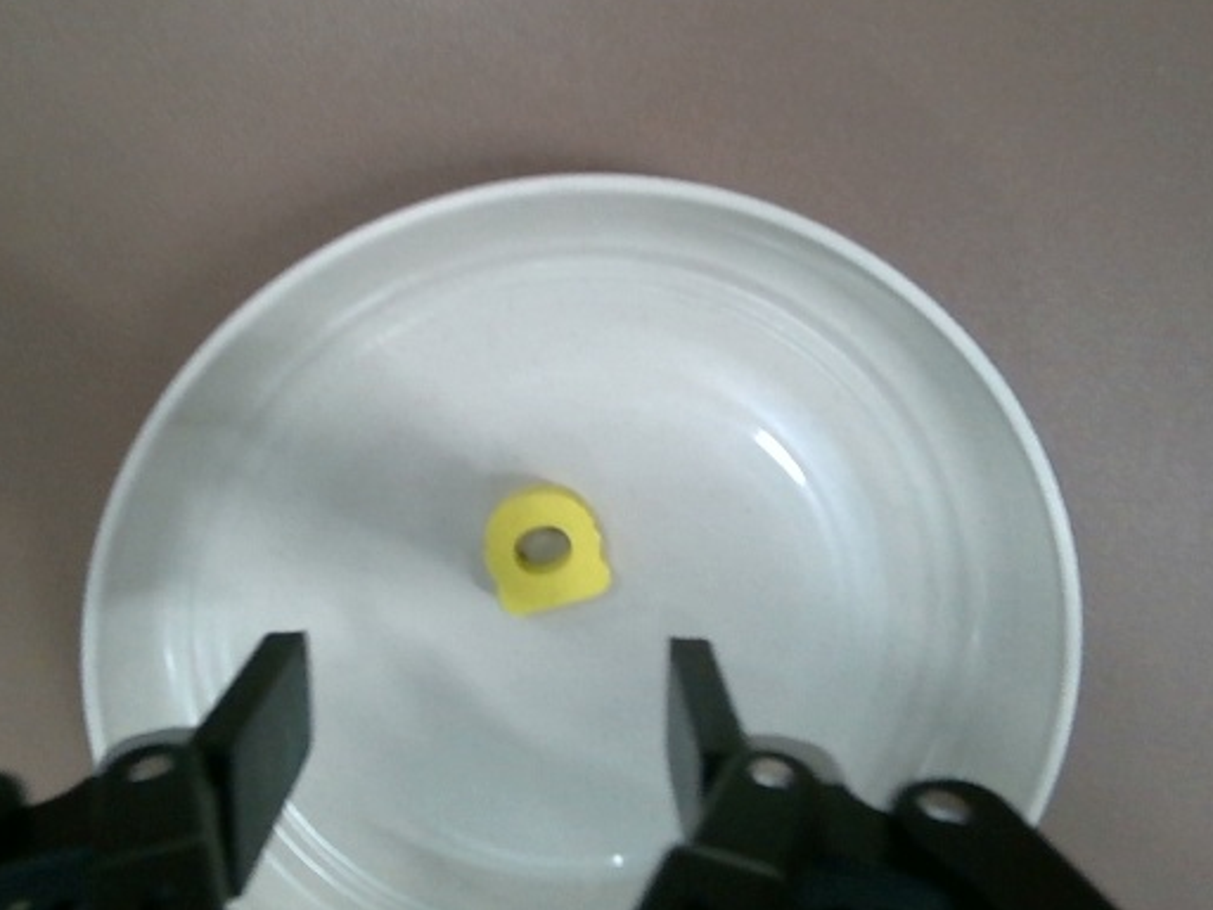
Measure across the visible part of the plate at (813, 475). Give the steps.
Real size ≈ 18.8 cm
Opposite edges: (98, 545), (1072, 545)
Size in the image = 1072 − 98 = 974 px
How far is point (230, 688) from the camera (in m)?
0.136
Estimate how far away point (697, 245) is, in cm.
17.9
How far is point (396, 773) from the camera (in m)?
0.205
